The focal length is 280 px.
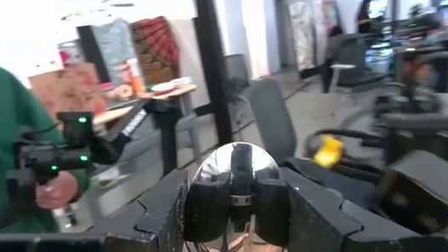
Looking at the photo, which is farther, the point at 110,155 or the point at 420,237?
the point at 110,155

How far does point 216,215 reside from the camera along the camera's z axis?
91 mm

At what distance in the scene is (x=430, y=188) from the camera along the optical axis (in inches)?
6.99

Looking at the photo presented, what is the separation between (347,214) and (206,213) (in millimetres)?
43

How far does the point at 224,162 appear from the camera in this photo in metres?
0.099

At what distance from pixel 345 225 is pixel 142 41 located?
137.16 inches

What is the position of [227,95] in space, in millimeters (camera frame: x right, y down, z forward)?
(8, -68, 619)

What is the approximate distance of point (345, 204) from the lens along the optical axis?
74 mm

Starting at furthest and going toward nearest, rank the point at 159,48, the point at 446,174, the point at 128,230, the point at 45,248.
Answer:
the point at 159,48, the point at 446,174, the point at 128,230, the point at 45,248

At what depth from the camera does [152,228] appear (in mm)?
60

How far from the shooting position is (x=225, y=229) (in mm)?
92

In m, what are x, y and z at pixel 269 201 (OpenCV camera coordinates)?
(0.015, 0.025, 0.091)

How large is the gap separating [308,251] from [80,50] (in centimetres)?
319.7

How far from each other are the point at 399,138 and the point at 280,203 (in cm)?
20.6

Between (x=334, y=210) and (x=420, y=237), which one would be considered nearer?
(x=420, y=237)

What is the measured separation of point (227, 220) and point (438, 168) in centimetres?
16.9

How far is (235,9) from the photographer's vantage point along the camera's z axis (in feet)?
14.491

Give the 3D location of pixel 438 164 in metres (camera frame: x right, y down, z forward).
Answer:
(0.142, 0.026, 0.191)

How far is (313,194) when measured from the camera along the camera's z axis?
0.270ft

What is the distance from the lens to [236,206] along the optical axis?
9.1 centimetres

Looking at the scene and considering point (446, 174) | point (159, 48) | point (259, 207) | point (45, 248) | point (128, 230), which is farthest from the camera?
point (159, 48)

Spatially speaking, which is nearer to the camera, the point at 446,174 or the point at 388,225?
the point at 388,225

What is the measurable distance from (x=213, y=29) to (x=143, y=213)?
1.780ft
